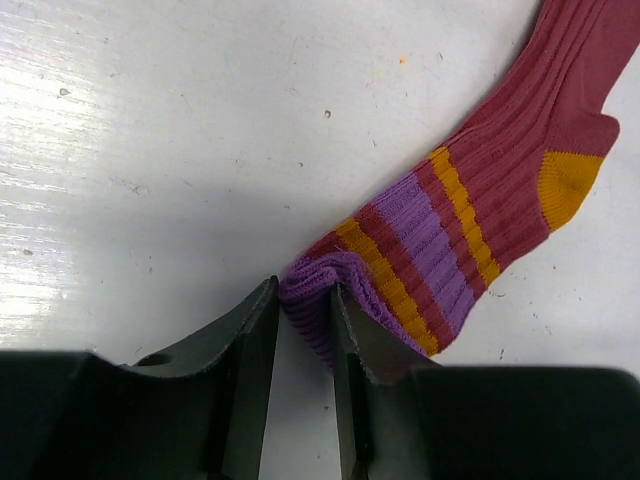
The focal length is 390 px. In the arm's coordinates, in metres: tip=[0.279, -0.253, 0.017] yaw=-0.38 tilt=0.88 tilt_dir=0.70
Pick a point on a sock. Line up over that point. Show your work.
Sock: pixel (427, 245)
Where the gripper would land: (302, 289)
Offset right in the image ~ 0.059 m
Offset up in the image ~ 0.015 m
Image right, in the arm's axes = (cos(yaw), sin(yaw)) = (cos(-0.38), sin(-0.38)) = (0.929, -0.371)
Image up, in the arm's axes = (-sin(yaw), cos(yaw)) = (0.371, 0.929)
Move = offset right * image right + offset up * image up = 0.059 * (0.929, -0.371) + 0.015 * (0.371, 0.929) = (0.060, -0.008) m
New position = tip + move = (0.279, -0.253) + (0.060, -0.008) = (0.339, -0.261) m
Distance to move = sqrt(0.060**2 + (-0.008)**2) = 0.061 m
Lined up to begin with (within 0.02 m)? 0.061 >= 0.02, so no
